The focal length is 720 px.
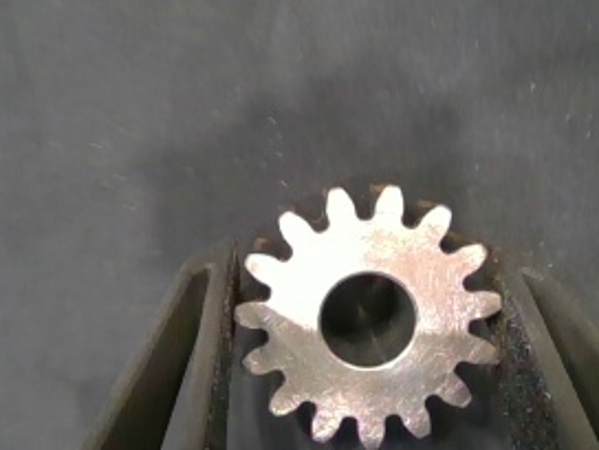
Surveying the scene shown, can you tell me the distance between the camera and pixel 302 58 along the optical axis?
0.447ft

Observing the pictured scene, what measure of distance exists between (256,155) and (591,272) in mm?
69

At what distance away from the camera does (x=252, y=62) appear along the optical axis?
0.136m

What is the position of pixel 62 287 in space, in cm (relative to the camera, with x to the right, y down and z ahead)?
(-4.6, 1.2, 13.8)

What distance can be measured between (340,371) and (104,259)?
51mm

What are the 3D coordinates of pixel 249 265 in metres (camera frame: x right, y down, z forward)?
(-0.008, 0.007, 0.122)

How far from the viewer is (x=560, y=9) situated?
0.137 metres

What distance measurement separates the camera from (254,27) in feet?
0.446

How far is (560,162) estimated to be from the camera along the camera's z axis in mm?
138

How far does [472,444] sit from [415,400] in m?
0.028

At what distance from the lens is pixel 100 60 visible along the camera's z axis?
0.136 m

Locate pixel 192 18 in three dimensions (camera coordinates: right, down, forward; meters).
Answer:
(-0.020, -0.038, 0.136)

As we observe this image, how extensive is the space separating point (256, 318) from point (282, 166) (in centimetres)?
3.1

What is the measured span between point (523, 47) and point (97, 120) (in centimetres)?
8.1

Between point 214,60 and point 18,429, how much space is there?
82 millimetres

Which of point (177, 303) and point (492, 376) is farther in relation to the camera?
point (492, 376)

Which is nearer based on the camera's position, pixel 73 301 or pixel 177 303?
pixel 177 303

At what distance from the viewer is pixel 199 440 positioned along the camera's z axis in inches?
3.15

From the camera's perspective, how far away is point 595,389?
9.2 centimetres

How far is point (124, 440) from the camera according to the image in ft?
0.268

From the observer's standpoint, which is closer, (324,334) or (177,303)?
(177,303)
